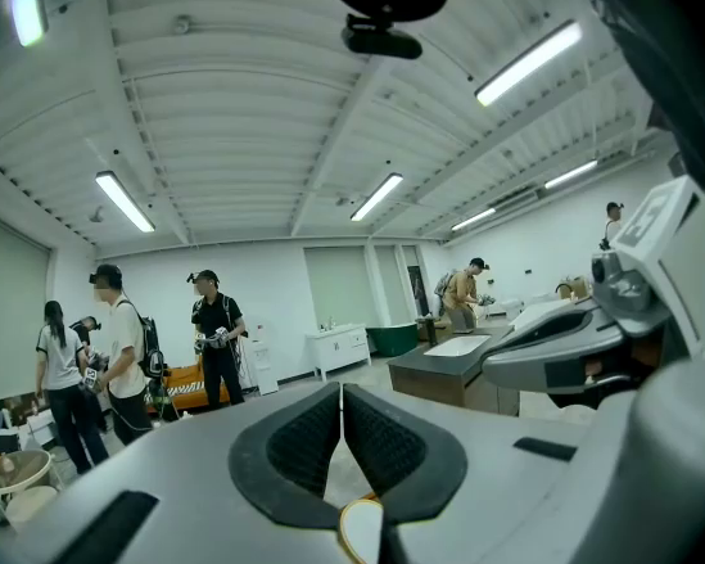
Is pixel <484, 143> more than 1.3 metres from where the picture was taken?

Yes.

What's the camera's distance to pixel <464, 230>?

5.22 metres.

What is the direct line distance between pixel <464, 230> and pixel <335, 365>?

5.05 metres.

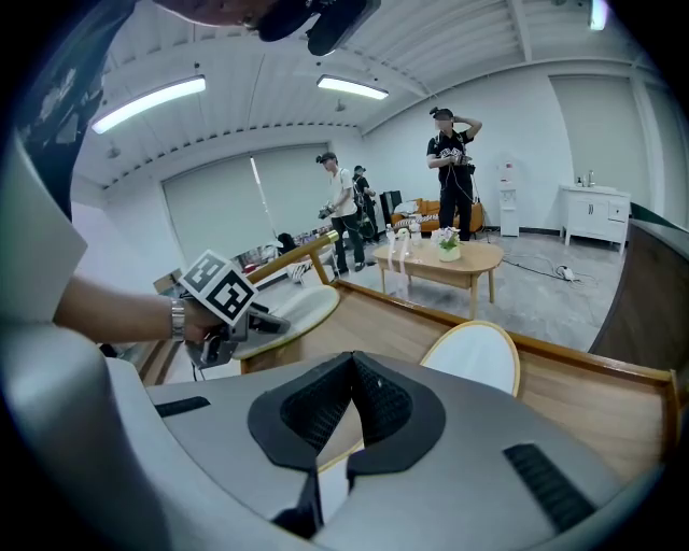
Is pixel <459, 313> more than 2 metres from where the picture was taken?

No.

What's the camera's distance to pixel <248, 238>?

2.81 metres.

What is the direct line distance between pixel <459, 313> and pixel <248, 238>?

3.46 metres.

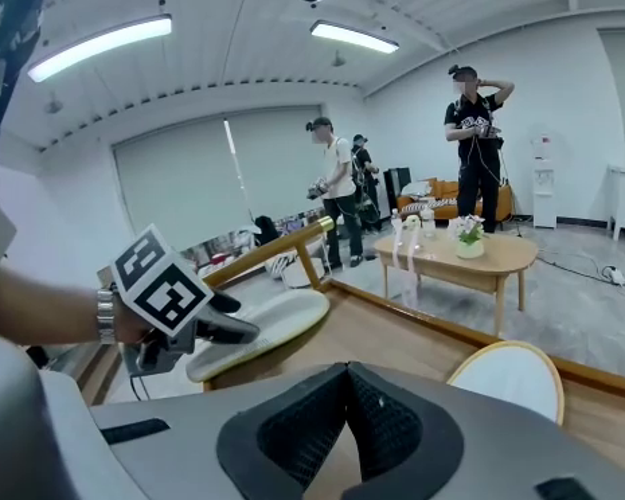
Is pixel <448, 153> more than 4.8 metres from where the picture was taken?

No.

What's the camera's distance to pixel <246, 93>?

2.75 metres.

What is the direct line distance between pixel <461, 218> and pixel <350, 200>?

1.41 metres.

